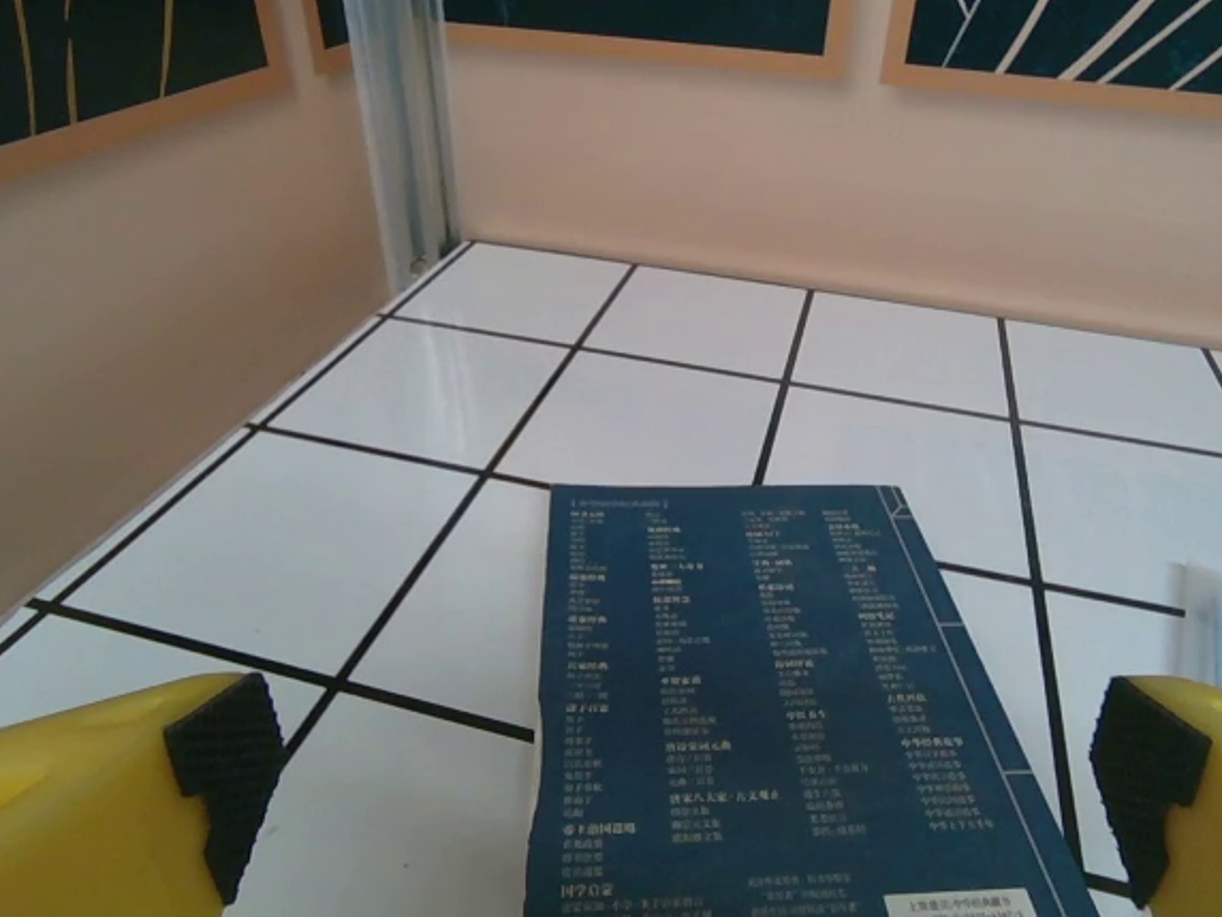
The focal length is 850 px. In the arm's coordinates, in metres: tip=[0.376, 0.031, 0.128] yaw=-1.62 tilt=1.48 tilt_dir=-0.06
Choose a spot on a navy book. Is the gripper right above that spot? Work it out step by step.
Navy book: pixel (778, 736)
Spot straight below the gripper: below the image
Error right in the image ≈ 0.030 m
Error up in the image ≈ 0.079 m
Image right, in the arm's axes = (cos(yaw), sin(yaw)) = (cos(-1.62), sin(-1.62)) = (-0.049, -0.999)
Image up, in the arm's axes = (-sin(yaw), cos(yaw)) = (0.999, -0.049)
Move = error right × image right + error up × image up = 0.030 × (-0.049, -0.999) + 0.079 × (0.999, -0.049) = (0.077, -0.034) m
Target = tip + move = (0.376, 0.031) + (0.077, -0.034) = (0.453, -0.003) m
Length of the move = √(0.077² + (-0.034)²) = 0.084 m
Lined up (within 0.02 m)? 0.084 ≥ 0.02, so no
